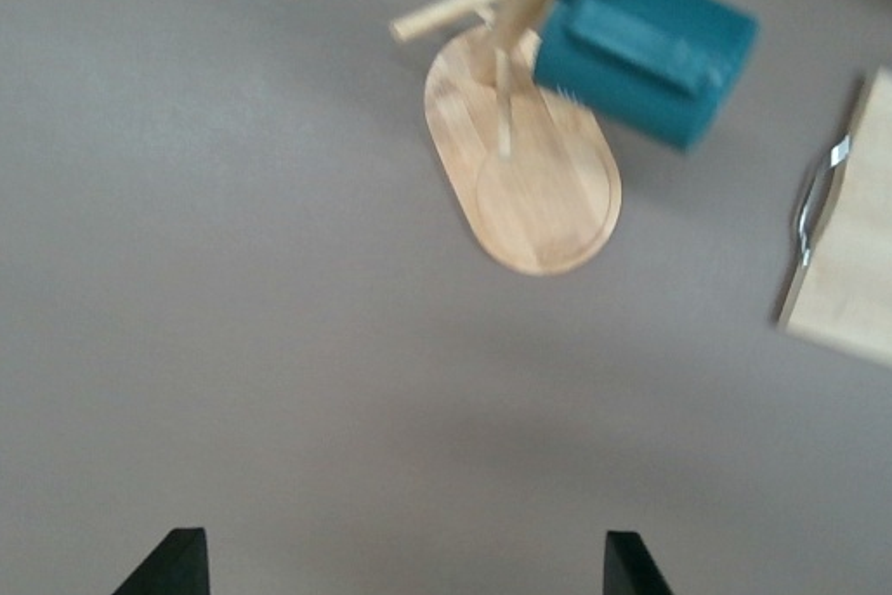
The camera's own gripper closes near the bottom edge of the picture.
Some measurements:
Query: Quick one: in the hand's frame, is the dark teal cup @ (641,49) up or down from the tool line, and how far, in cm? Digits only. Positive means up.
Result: 17.8
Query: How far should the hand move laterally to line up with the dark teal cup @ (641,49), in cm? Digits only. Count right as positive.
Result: 10.4
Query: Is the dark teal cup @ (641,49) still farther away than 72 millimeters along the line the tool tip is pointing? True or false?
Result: true
